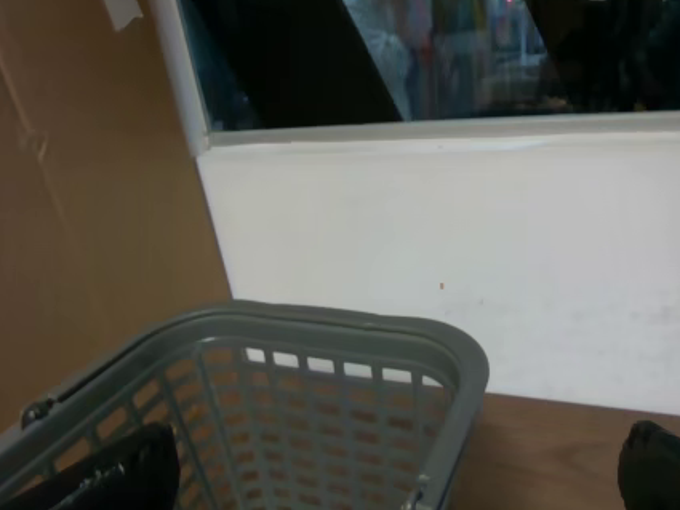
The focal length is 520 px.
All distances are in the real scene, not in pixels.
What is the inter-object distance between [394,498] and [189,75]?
0.574 metres

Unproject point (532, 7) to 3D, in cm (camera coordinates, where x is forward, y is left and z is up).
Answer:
(57.0, -21.7, 28.1)

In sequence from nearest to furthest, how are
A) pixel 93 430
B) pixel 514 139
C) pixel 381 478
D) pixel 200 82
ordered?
pixel 93 430 → pixel 381 478 → pixel 514 139 → pixel 200 82

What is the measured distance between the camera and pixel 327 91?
0.701m

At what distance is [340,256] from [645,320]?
395 mm

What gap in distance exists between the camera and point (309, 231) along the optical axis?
72.0 centimetres

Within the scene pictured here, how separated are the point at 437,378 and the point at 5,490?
287 millimetres

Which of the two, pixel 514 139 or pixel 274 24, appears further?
pixel 274 24

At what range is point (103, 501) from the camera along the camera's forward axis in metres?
0.077

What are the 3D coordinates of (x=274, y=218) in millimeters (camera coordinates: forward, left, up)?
(735, 88, 51)

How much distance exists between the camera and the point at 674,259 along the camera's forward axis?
54.4 cm

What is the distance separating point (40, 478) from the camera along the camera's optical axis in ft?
1.188

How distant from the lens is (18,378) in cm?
54.2

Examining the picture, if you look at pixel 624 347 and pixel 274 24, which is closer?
pixel 624 347

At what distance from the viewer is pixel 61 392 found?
38.3 cm

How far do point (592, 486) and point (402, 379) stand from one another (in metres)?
0.309

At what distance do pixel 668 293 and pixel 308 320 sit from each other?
16.77 inches

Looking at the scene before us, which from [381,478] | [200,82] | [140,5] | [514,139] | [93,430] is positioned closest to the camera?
[93,430]

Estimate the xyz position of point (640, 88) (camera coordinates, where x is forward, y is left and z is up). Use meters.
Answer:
(0.555, -0.340, 0.189)

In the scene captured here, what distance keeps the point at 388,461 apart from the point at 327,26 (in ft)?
1.719

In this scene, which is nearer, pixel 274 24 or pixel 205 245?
pixel 274 24

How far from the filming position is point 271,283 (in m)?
0.783

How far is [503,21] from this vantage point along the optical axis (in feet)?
1.923
